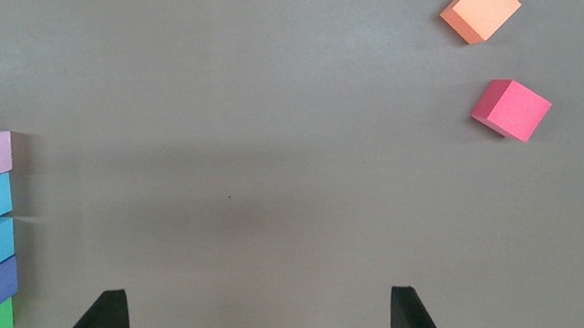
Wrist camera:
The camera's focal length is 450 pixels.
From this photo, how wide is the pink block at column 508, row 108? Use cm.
About 8 centimetres.

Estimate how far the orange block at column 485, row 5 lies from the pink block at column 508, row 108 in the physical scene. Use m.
It comes to 0.13 metres.

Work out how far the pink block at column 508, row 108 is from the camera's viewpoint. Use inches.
22 inches from the camera.

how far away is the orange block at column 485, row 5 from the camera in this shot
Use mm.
Approximately 552 millimetres.

